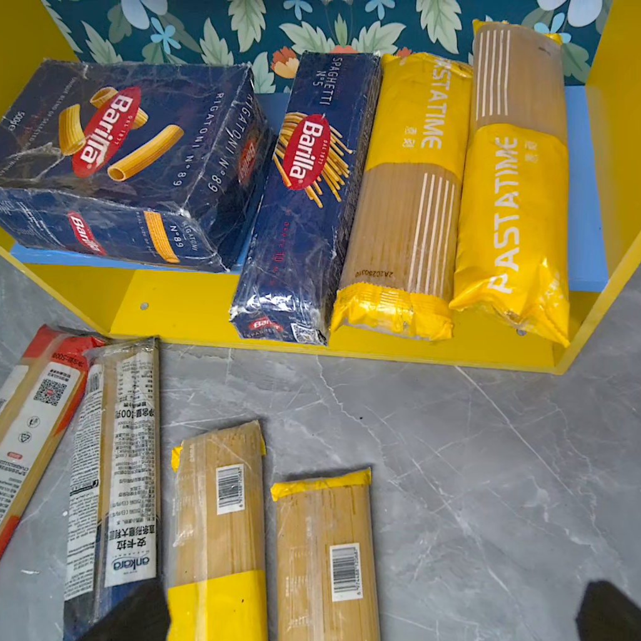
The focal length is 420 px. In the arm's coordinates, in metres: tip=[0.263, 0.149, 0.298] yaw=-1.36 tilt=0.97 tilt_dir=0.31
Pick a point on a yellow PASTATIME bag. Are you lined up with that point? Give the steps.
Yellow PASTATIME bag: at (512, 261)
Going straight down, the gripper lands at: (414, 601)
Offset right in the picture ~ 0.074 m
Offset up in the picture ~ 0.165 m
Picture right, in the arm's axes = (cos(yaw), sin(yaw)) = (cos(-1.36), sin(-1.36)) = (0.209, -0.978)
Picture up, in the arm's axes = (-sin(yaw), cos(yaw)) = (0.978, 0.209)
Move = offset right * picture right + offset up * picture up = 0.074 * (0.209, -0.978) + 0.165 * (0.978, 0.209) = (0.177, -0.038) m
Target = tip + move = (0.263, 0.149) + (0.177, -0.038) = (0.440, 0.111) m
Distance to move = sqrt(0.177**2 + (-0.038)**2) = 0.181 m
Lined up (within 0.02 m)? 0.181 >= 0.02, so no
